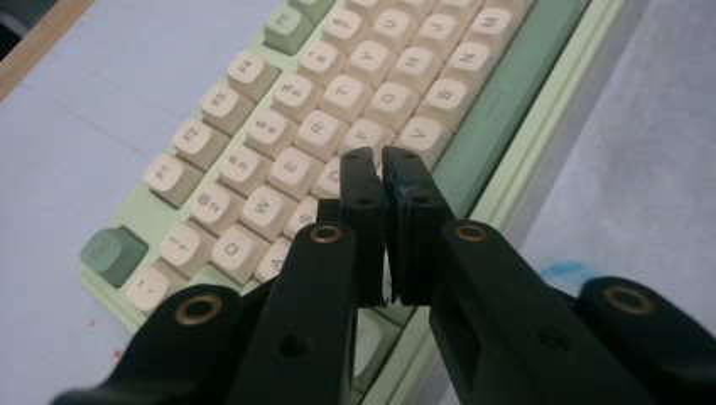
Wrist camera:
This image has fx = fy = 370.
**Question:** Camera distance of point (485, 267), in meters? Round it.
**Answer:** roughly 0.07 m

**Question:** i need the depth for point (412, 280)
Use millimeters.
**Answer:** roughly 89 mm

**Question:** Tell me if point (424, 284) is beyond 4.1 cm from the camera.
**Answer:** yes

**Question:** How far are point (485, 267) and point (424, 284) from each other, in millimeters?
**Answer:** roughly 24 mm

